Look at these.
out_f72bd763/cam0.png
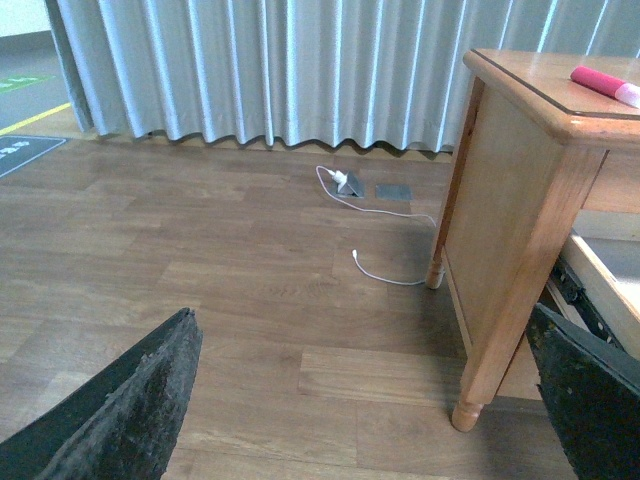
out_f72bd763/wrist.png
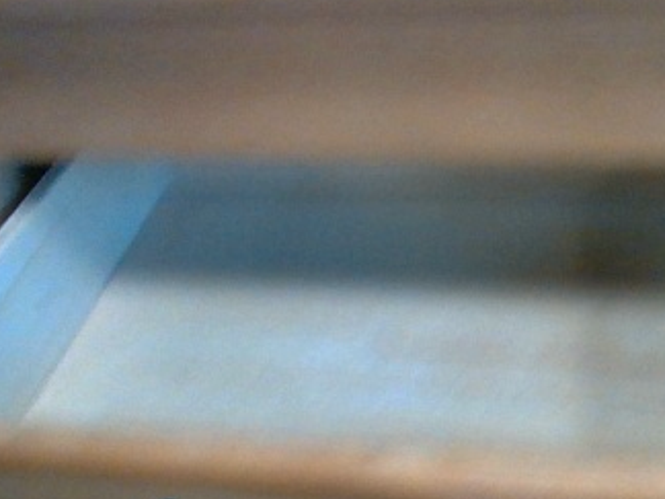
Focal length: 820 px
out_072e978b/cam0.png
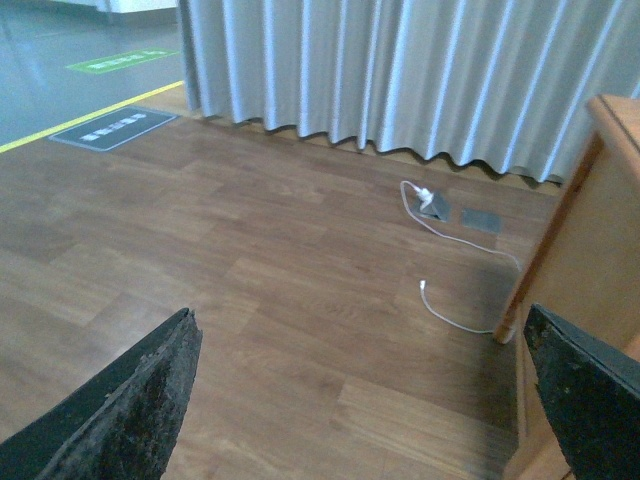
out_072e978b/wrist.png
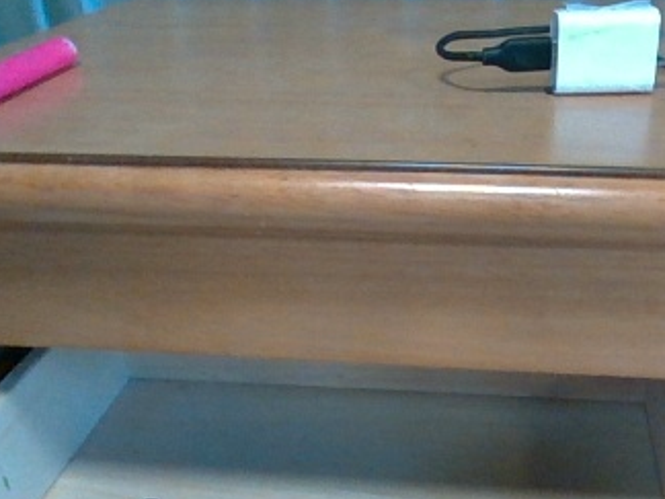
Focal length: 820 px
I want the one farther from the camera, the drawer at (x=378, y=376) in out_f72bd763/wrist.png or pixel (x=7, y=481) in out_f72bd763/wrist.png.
the drawer at (x=378, y=376) in out_f72bd763/wrist.png
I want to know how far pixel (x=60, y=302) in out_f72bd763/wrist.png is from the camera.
16.8 inches
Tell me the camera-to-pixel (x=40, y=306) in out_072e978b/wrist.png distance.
14.6 inches
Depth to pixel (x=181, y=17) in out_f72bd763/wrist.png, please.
12.0 inches
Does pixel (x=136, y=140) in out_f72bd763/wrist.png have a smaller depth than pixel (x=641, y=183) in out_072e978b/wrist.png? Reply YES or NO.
NO
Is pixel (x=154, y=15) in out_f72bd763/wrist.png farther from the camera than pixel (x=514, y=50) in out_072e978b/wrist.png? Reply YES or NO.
NO
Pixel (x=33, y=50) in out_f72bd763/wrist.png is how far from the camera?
13.2 inches
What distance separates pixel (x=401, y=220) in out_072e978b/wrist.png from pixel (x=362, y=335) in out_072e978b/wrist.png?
2.4 inches
